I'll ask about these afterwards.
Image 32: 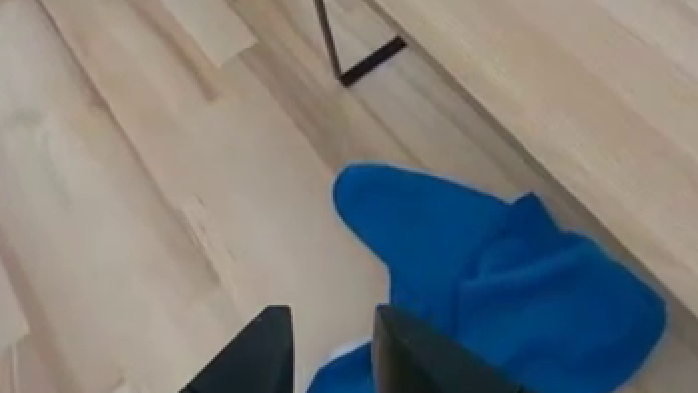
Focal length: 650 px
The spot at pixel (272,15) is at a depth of 55.0 centimeters.
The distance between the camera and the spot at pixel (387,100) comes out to 49.2 centimeters.
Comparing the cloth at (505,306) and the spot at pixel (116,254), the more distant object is the spot at pixel (116,254).
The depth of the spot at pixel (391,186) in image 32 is 44.8 centimeters.
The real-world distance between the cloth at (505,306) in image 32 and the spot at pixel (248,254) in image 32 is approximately 17.6 centimeters.
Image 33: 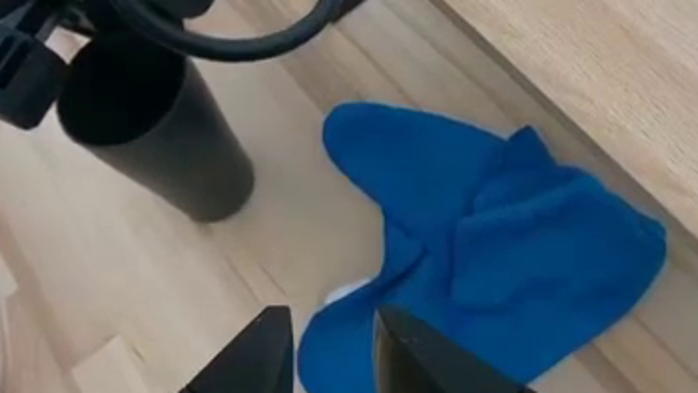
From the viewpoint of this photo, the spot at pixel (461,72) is 45.1 centimeters away.
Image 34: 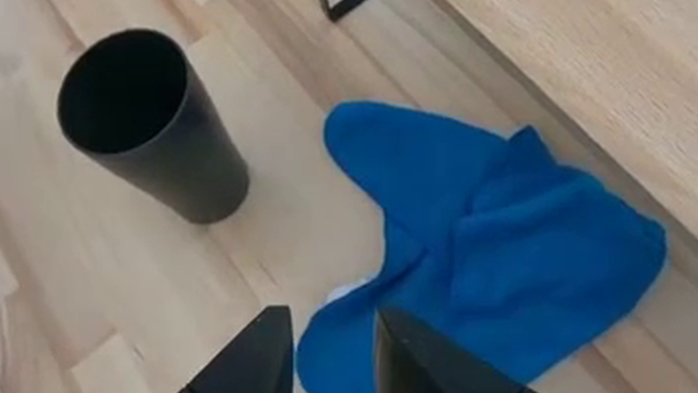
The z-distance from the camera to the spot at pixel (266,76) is 47.4 centimeters.
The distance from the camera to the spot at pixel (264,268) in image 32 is 44.6 centimeters.
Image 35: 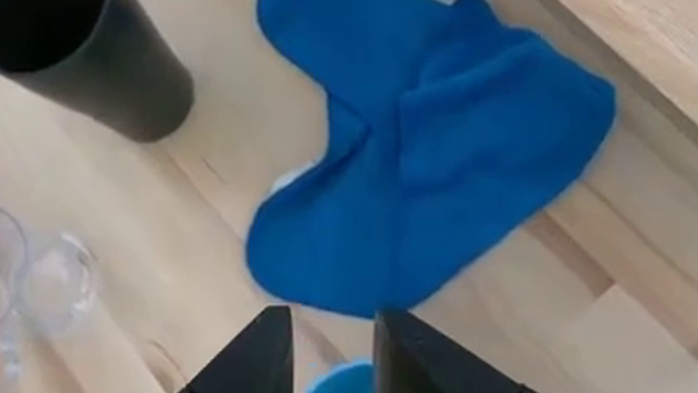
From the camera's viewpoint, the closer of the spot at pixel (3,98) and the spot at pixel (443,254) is the spot at pixel (443,254).
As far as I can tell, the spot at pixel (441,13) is 39.0 centimeters from the camera.
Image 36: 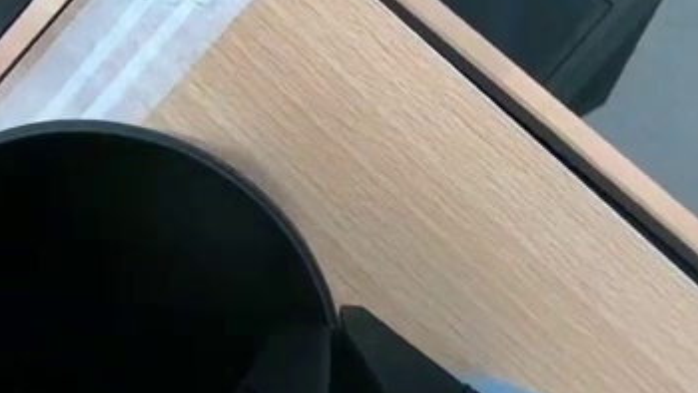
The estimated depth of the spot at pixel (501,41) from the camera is 73.8 centimeters.
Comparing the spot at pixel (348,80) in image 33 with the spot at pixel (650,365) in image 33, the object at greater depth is the spot at pixel (348,80) in image 33.
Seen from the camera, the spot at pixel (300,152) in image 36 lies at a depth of 22.7 centimeters.
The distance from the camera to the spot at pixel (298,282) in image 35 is 36.7 centimeters.
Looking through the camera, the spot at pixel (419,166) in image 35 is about 36.5 centimeters away.
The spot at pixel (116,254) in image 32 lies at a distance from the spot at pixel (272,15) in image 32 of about 23.9 centimeters.
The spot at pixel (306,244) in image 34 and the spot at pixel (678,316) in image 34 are 21.7 centimeters apart.
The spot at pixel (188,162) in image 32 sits 49.5 centimeters from the camera.
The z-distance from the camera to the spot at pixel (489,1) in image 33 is 29.3 centimeters.
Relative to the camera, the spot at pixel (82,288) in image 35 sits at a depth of 38.6 centimeters.
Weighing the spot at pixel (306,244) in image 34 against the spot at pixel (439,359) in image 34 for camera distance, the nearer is the spot at pixel (439,359) in image 34.
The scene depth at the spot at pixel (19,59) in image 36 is 22.1 centimeters.
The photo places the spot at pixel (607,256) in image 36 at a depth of 23.4 centimeters.
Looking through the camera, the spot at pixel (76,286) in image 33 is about 43.5 centimeters away.
